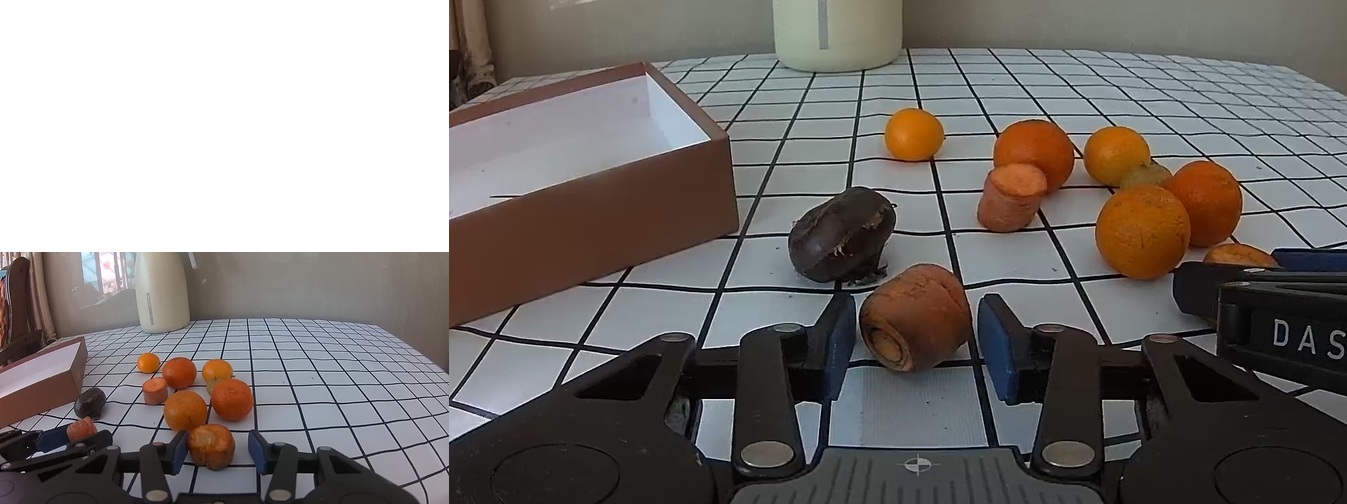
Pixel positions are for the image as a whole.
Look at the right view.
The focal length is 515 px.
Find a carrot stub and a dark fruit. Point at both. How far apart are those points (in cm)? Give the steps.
Carrot stub: at (917, 316), depth ≈ 14.3 cm
Dark fruit: at (843, 234), depth ≈ 17.9 cm
Difference across the image ≈ 3.3 cm
Depth difference = 17.9 - 14.3 = 3.6 cm
Distance = √(difference across the image² + depth difference²) = √(3.3² + 3.6²) = 4.9 cm
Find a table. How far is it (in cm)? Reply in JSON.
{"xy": [1194, 108], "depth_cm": 40.7}
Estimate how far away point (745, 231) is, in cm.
22.9
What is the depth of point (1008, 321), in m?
0.114
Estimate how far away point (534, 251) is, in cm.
16.4
